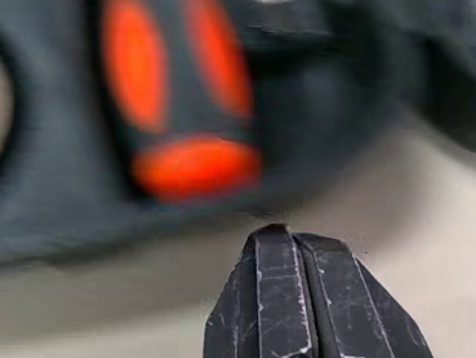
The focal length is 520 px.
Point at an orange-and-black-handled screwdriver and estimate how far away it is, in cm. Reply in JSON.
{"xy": [177, 76], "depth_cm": 10.5}
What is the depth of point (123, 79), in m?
0.105
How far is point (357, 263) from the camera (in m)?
0.082
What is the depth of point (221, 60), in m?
0.112
